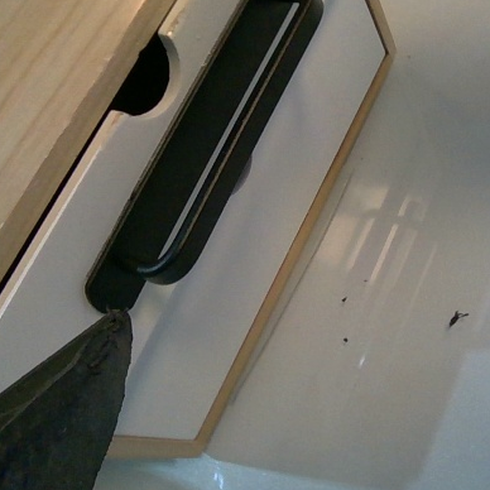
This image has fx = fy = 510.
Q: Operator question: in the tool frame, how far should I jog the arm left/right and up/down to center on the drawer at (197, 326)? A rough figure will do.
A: It's 63 mm to the left and 132 mm down.
